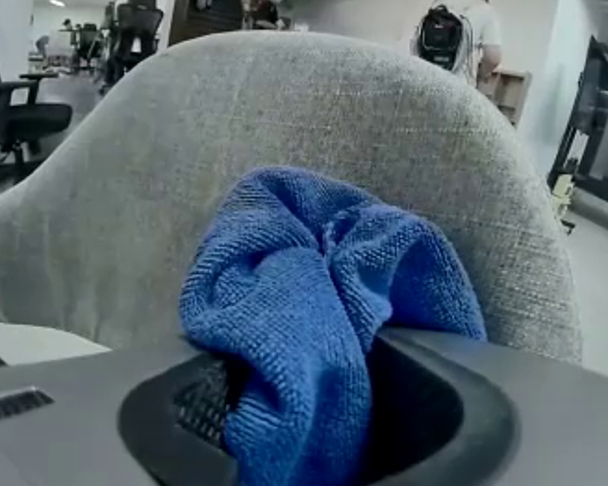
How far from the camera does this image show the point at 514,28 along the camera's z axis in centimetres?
175.3

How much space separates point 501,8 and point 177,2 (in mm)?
3884

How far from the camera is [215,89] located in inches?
6.12

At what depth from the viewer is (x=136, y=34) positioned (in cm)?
247.7

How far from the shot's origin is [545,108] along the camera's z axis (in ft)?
6.422

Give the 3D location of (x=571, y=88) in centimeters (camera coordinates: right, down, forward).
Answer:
(292.3, -151.2, 198.2)

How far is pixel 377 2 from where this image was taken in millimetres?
3185

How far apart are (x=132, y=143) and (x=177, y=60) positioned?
0.065 meters

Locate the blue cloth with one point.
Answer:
(319, 321)

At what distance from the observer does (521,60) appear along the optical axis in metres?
1.798

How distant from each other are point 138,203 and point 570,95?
3829 millimetres

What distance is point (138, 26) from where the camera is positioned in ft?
7.904

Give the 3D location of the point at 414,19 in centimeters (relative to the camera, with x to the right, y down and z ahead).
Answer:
(143.7, -283.5, 273.8)

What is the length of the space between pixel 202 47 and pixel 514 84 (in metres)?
2.875

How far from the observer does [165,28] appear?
2741mm
